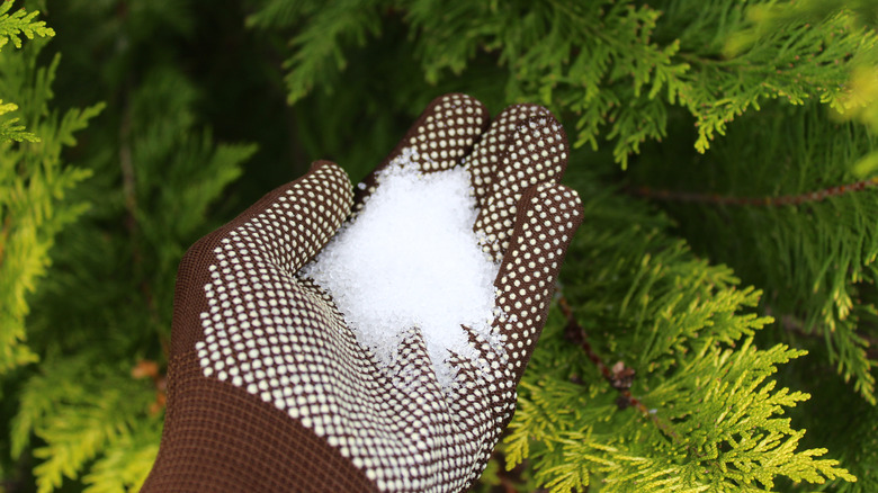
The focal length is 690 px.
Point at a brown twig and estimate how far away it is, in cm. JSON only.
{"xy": [612, 373], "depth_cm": 26.4}
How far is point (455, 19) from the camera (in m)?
0.31
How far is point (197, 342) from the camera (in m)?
0.22
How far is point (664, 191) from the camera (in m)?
0.34
